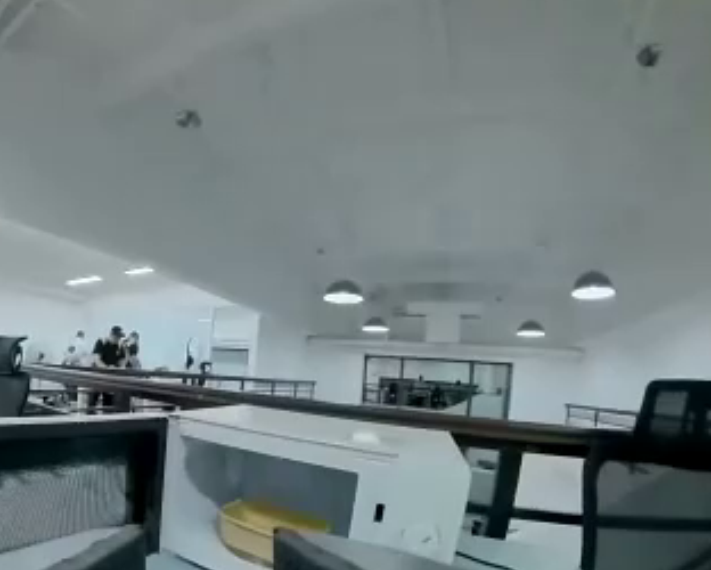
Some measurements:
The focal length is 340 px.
Operator: depth from camera for pixel (x=495, y=137)
Robot: About 11.6 feet
Operator: is pixel (x=288, y=74) behind pixel (x=491, y=163) depth-wise
Return a boolean.
Robot: False
Operator: Can you tell how far pixel (x=354, y=103) is from the camera?
Robot: About 10.0 feet
Operator: How far into the scene is pixel (x=445, y=183), counting from the camera?
Robot: About 13.7 feet
Operator: please estimate depth for pixel (x=311, y=190)
Robot: About 13.3 feet
Operator: Given 1.7 feet, is pixel (x=14, y=422) nearer the camera than that? Return a boolean.
Robot: True
Operator: What's the distance between pixel (x=288, y=74) and pixel (x=354, y=103)?
Robot: About 2.1 feet
Operator: What's the 3D distance pixel (x=495, y=137) to pixel (x=445, y=183)?
Robot: About 2.6 feet
